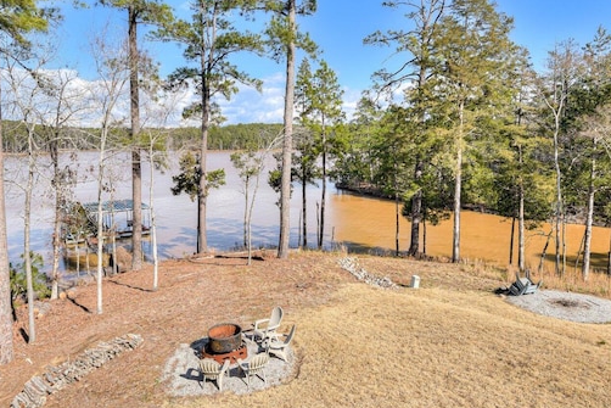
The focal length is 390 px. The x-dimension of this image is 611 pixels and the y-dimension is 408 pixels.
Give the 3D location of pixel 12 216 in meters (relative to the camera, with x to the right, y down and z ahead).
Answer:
(-22.52, 0.93, 28.73)

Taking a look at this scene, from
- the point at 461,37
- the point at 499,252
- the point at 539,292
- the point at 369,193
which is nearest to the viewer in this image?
the point at 539,292

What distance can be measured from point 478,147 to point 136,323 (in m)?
14.6

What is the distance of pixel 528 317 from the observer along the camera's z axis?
34.0 ft

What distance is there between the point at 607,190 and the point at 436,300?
12.9m

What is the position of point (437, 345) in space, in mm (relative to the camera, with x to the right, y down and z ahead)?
(2730, 2938, 8426)

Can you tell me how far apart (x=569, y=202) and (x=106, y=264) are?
2451 cm

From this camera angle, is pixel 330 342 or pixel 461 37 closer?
pixel 330 342

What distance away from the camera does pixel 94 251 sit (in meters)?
24.3

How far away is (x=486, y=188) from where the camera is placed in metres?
19.4

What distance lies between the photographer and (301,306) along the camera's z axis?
420 inches

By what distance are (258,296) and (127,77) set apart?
7.21 metres

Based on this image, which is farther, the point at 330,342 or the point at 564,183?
the point at 564,183

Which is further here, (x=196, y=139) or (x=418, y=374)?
(x=196, y=139)

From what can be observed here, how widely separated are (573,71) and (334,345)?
1602 cm

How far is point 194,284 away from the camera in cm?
1267

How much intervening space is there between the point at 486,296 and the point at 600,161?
1014cm

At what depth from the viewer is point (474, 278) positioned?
556 inches

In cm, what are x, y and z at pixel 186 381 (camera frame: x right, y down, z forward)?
(-219, 325, 713)

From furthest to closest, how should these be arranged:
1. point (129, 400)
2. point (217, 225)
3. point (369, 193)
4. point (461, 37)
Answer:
point (369, 193), point (217, 225), point (461, 37), point (129, 400)

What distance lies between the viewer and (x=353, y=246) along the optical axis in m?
26.1

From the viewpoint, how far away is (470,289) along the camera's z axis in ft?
42.2

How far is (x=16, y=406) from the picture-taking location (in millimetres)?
6850
